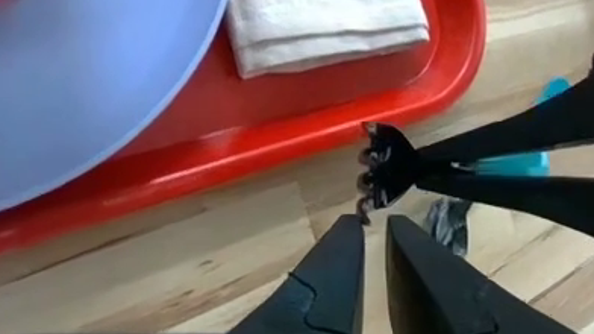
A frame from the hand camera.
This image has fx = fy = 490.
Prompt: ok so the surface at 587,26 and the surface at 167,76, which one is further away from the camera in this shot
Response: It would be the surface at 587,26.

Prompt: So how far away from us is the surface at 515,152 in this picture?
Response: 163 millimeters.

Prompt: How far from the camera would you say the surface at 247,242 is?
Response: Estimated at 247 millimeters.

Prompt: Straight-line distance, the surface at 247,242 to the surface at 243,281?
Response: Estimated: 19 millimeters.

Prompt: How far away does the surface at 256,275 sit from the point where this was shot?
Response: It's roughly 248 millimeters from the lens.

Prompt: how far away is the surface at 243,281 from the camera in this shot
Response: Close to 245 millimeters.

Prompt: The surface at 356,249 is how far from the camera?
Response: About 87 millimeters.

